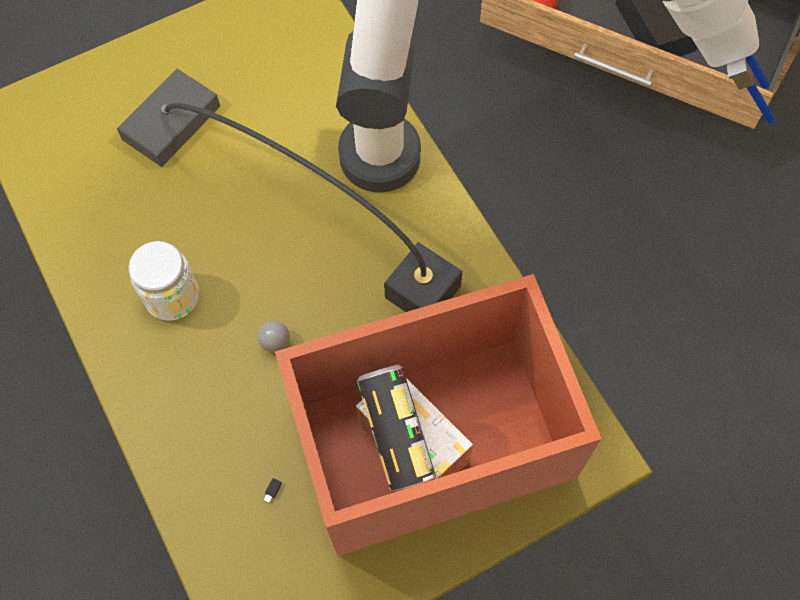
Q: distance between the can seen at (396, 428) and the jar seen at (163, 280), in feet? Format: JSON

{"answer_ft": 1.1}

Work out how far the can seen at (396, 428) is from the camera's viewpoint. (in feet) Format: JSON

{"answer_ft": 3.7}

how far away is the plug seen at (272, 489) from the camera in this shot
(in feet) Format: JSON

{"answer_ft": 4.0}

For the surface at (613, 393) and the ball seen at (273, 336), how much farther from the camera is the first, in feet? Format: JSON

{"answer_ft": 2.7}

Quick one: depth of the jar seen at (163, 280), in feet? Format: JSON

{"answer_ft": 4.1}

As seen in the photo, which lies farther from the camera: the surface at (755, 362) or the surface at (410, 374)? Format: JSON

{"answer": "surface at (755, 362)"}

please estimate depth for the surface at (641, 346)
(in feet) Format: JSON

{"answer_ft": 7.0}

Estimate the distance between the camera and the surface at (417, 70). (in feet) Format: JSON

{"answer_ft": 7.9}

